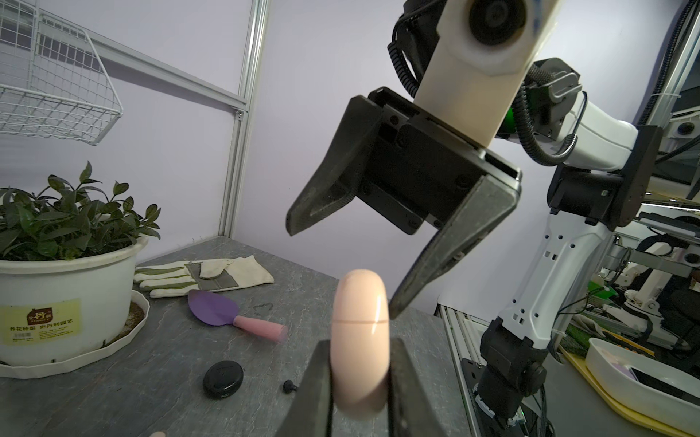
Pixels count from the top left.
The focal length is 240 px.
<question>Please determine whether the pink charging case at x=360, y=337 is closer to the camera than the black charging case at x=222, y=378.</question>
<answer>Yes</answer>
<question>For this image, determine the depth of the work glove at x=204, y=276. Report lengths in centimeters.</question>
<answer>54.1 cm</answer>
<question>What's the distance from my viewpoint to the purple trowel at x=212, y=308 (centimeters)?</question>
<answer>45.9 cm</answer>
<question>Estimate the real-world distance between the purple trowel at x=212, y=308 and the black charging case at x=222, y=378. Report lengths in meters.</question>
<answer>0.162 m</answer>
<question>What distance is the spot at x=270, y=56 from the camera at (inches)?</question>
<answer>28.8 in</answer>
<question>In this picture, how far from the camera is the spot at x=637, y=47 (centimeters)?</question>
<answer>56.9 cm</answer>
